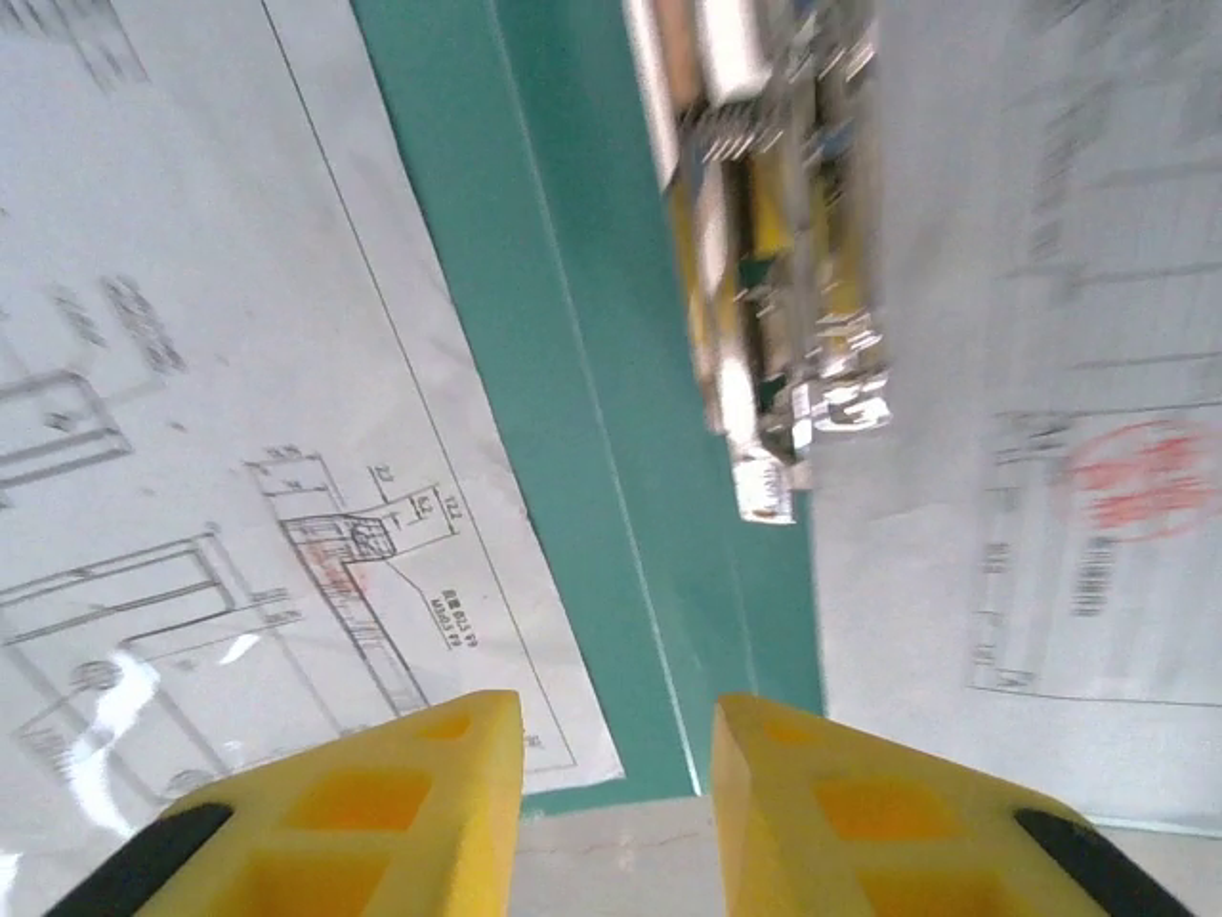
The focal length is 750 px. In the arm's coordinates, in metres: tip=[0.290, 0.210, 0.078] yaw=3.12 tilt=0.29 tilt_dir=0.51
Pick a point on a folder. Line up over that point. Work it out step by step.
Folder: at (573, 383)
Where the gripper would land: (698, 459)
Offset right in the image: about -0.023 m
Offset up in the image: about 0.015 m
Image right, in the arm's axes = (cos(yaw), sin(yaw)) = (cos(3.12), sin(3.12)) = (-1.000, 0.022)
Image up, in the arm's axes = (-sin(yaw), cos(yaw)) = (-0.022, -1.000)
Move = offset right * image right + offset up * image up = -0.023 * (-1.000, 0.022) + 0.015 * (-0.022, -1.000) = (0.023, -0.016) m
New position = tip + move = (0.290, 0.210) + (0.023, -0.016) = (0.313, 0.194) m
Length of the move = sqrt(0.023^2 + (-0.016)^2) = 0.028 m
Lined up already (within 0.02 m)? 0.028 >= 0.02, so no
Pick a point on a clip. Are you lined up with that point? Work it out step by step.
Clip: at (764, 287)
Where the gripper would land: (698, 459)
Offset right in the image: about 0.008 m
Offset up in the image: about 0.037 m
Image right, in the arm's axes = (cos(yaw), sin(yaw)) = (cos(3.12), sin(3.12)) = (-1.000, 0.022)
Image up, in the arm's axes = (-sin(yaw), cos(yaw)) = (-0.022, -1.000)
Move = offset right * image right + offset up * image up = 0.008 * (-1.000, 0.022) + 0.037 * (-0.022, -1.000) = (-0.009, -0.037) m
New position = tip + move = (0.290, 0.210) + (-0.009, -0.037) = (0.281, 0.173) m
Length of the move = sqrt((-0.009)^2 + (-0.037)^2) = 0.038 m
Lined up (within 0.02 m)? 0.038 >= 0.02, so no
